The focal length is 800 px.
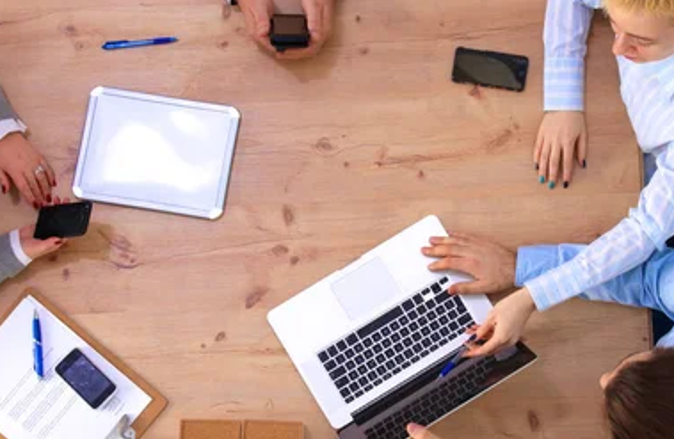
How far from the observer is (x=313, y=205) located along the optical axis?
1320mm

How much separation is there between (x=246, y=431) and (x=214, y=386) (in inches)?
3.4

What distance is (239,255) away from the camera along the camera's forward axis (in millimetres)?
1305

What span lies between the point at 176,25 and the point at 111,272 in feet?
1.43

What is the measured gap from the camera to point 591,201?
133cm

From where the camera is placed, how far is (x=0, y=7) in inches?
53.7

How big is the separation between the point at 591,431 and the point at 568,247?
0.93 feet

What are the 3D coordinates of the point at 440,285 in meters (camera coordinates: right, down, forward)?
(0.16, 0.11, 1.30)

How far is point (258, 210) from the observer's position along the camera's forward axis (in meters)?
1.32

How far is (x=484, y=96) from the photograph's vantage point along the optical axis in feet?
4.43

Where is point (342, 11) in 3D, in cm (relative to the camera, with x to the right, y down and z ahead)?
(1, -36, 137)

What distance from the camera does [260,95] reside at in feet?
4.41

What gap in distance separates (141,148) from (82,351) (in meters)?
0.34

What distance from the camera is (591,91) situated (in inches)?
53.3

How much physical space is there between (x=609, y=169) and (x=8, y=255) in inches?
38.6

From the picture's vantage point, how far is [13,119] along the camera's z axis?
1.31 m

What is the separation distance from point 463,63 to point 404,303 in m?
0.41

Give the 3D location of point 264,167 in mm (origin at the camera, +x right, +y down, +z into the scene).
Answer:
(-121, -85, 1327)
